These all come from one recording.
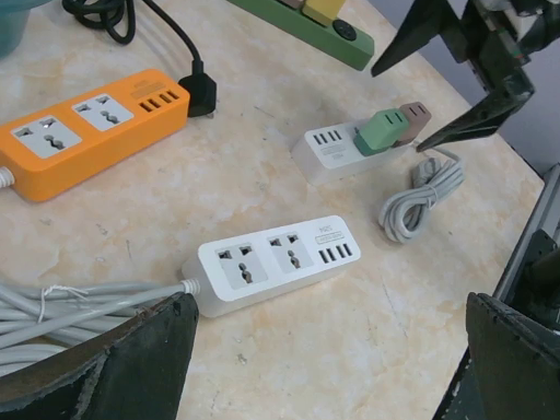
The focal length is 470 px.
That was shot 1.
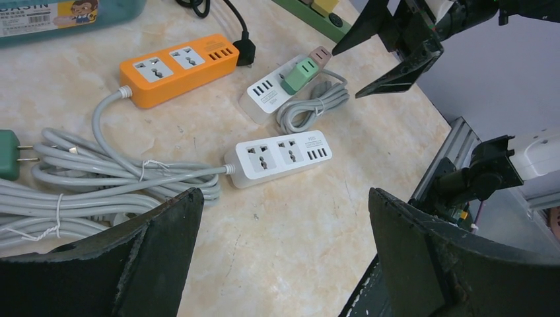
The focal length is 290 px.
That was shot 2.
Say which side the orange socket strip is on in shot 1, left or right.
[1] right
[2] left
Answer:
[2]
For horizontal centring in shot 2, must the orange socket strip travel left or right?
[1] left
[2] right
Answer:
[2]
